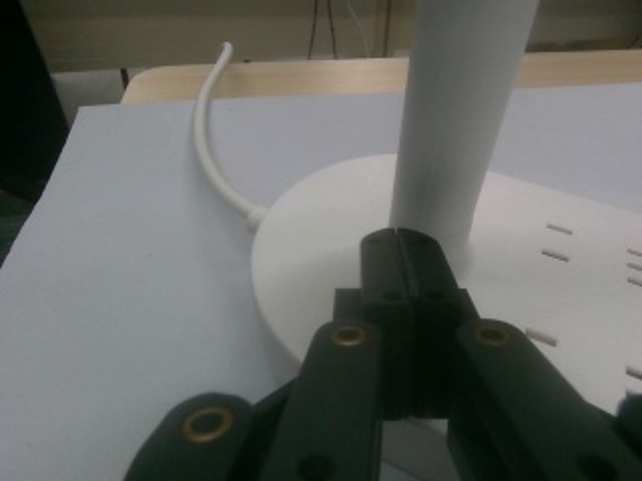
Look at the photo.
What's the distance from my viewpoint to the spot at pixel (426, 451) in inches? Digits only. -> 3.3
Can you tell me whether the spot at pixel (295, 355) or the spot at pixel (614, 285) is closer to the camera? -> spot at pixel (295, 355)
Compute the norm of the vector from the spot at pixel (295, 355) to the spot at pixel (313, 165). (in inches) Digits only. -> 5.3
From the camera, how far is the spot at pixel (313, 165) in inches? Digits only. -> 8.3
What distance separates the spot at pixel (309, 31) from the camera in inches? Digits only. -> 47.8
